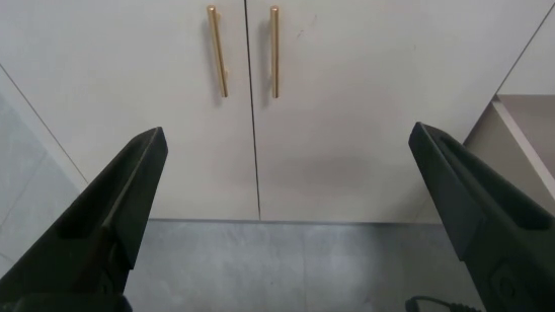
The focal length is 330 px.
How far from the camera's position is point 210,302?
82.0 cm

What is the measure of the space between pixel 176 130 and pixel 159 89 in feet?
0.31

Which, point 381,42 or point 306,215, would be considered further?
point 306,215

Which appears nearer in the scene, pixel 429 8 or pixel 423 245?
pixel 429 8

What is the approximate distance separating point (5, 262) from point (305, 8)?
638 mm

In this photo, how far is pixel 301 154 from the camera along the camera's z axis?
26.02 inches

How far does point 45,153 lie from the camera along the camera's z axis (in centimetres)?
62.9

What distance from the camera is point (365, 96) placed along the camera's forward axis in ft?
1.80

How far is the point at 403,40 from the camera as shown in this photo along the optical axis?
467mm

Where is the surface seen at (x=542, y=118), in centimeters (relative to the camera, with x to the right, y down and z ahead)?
(46.5, -6.7, 59.5)

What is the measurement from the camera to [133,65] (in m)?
0.49

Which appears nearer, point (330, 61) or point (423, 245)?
point (330, 61)

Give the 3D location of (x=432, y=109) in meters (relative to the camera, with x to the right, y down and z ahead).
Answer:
(0.265, -0.079, 0.575)

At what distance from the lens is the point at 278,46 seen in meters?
0.44

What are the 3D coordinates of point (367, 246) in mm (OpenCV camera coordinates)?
(246, 249, 928)

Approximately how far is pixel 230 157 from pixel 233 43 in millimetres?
258

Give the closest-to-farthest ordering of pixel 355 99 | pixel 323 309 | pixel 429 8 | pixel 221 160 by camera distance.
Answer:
pixel 429 8, pixel 355 99, pixel 221 160, pixel 323 309

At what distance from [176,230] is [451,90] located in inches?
29.67

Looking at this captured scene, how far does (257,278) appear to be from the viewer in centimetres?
86.2

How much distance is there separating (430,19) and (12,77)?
626 millimetres

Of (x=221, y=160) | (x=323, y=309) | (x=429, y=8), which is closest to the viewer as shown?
(x=429, y=8)

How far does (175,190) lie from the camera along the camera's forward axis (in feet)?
2.45

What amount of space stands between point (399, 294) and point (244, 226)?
17.34 inches
